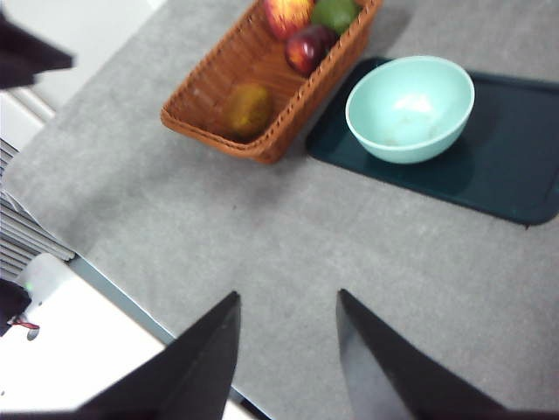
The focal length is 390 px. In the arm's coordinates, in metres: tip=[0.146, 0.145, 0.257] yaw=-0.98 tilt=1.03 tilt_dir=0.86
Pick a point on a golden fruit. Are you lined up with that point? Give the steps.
Golden fruit: pixel (246, 108)
Going straight down, the gripper lands at: (408, 412)
Offset right in the picture ≈ -0.129 m
Offset up in the picture ≈ 0.330 m
Picture right, in the arm's axes = (cos(yaw), sin(yaw)) = (cos(-0.98), sin(-0.98)) = (0.557, -0.830)
Picture up, in the arm's axes = (-sin(yaw), cos(yaw)) = (0.830, 0.557)
Move = offset right × picture right + offset up × picture up = -0.129 × (0.557, -0.830) + 0.330 × (0.830, 0.557) = (0.202, 0.291) m
Target = tip + move = (0.146, 0.145) + (0.202, 0.291) = (0.348, 0.436) m
Distance to move = √(0.202² + 0.291²) = 0.354 m
Lined up (within 0.02 m)? 0.354 ≥ 0.02, so no
